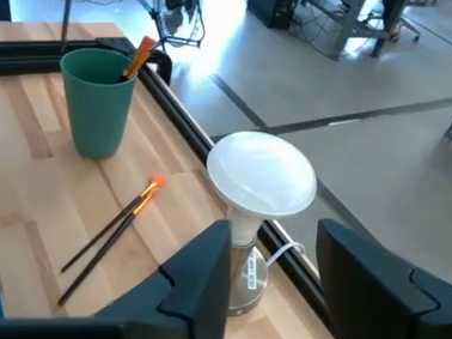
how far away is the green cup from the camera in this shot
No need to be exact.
45 centimeters
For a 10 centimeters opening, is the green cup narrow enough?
Yes
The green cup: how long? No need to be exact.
14 centimeters
